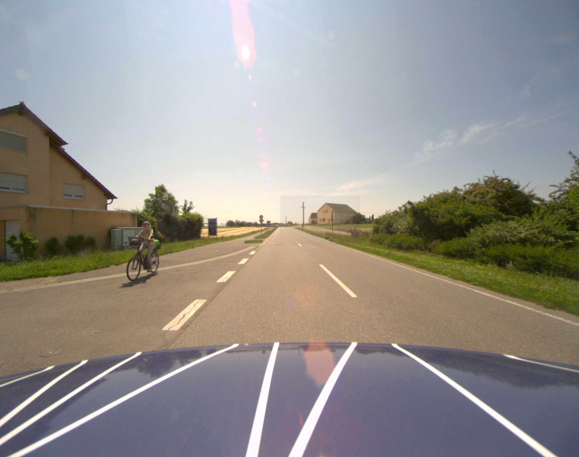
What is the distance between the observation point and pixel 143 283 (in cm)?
683

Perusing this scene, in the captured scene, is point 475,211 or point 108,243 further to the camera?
point 108,243

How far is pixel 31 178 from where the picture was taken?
14.7 metres

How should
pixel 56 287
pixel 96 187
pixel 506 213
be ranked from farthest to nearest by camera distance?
1. pixel 96 187
2. pixel 506 213
3. pixel 56 287

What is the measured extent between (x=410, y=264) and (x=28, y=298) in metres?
12.3

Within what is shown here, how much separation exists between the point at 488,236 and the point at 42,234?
18938 millimetres

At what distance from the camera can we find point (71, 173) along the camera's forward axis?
17624 millimetres

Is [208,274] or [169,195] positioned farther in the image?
[169,195]

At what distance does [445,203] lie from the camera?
45.2 feet

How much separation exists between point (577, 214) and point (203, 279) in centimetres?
1053

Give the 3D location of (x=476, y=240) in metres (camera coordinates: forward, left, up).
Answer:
(8.77, -6.75, -0.46)

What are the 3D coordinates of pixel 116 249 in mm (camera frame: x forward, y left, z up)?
(13240, 10451, -1297)

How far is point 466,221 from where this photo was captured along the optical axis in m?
10.7

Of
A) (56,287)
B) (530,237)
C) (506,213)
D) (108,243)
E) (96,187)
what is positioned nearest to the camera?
(56,287)

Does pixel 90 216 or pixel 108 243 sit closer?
pixel 90 216

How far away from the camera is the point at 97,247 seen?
1291 centimetres

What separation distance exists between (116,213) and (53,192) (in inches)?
303

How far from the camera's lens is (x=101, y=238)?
13172mm

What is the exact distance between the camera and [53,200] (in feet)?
54.6

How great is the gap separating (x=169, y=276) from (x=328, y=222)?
24.9m

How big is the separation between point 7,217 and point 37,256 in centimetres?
296

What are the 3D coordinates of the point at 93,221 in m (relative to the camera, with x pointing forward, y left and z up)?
(12.71, 11.43, 0.37)

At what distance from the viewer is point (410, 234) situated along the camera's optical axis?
1470cm
